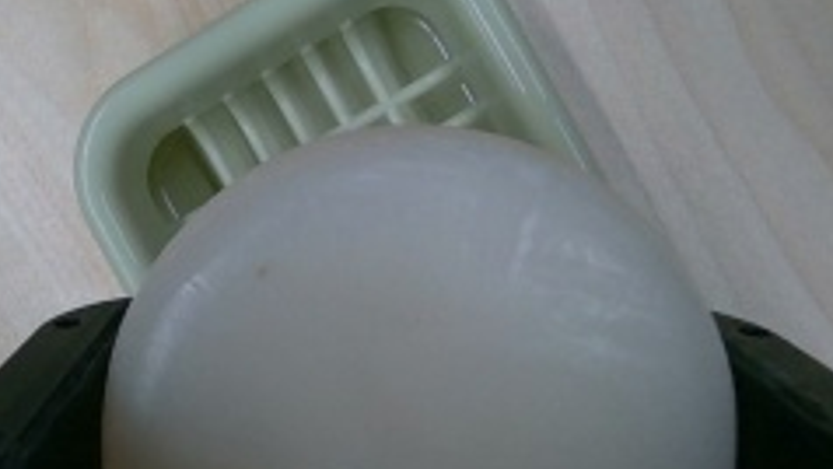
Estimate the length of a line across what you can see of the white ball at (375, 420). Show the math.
Real size ≈ 6.3 cm
Endpoints: (106, 420), (733, 420)
Size in the image = 733 − 106 = 627 px
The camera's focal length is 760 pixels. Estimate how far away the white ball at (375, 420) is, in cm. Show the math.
Distance = focal length × real size ÷ size in the image = 760 × 6.3 ÷ 627 = 7.6 cm
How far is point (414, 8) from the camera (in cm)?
13.7
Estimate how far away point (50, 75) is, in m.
0.169
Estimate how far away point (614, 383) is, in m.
0.071
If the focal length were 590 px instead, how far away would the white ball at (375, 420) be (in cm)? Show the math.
Distance = focal length × real size ÷ size in the image = 590 × 6.3 ÷ 627 = 5.9 cm
